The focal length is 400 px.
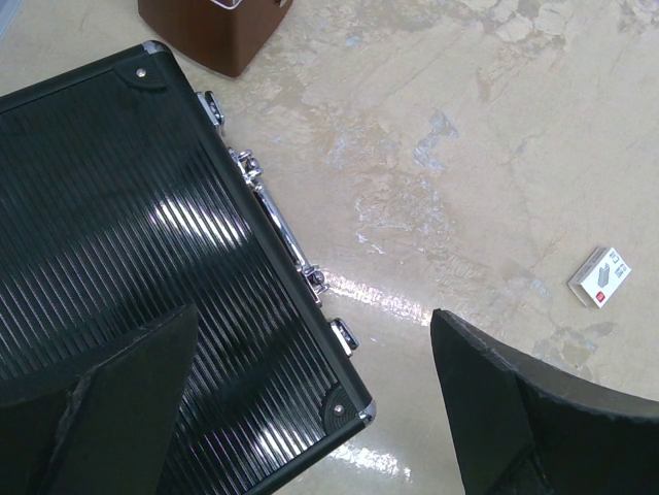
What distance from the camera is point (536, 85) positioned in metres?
0.396

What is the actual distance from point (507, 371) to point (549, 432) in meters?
0.019

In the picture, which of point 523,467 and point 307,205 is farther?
point 307,205

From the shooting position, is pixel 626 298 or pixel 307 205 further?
pixel 626 298

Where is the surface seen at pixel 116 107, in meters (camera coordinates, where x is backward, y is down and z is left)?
(-0.250, -0.090, 0.138)

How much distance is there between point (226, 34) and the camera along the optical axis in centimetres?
28.7

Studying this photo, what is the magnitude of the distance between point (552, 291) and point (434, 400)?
0.500ft

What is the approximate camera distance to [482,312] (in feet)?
1.162

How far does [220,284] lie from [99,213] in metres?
0.084

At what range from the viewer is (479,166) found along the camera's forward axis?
37.1cm

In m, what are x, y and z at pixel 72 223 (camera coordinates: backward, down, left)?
(-0.238, -0.016, 0.158)

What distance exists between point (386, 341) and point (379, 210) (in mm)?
111

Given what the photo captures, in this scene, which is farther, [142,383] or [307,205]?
[307,205]

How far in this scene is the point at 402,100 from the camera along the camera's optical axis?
0.363 meters

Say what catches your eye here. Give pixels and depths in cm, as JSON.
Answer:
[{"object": "flat ribbed black case", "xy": [134, 237], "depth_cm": 24.5}]

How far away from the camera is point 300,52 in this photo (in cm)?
34.9

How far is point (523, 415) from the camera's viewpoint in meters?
0.079

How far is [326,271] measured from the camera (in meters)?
0.330
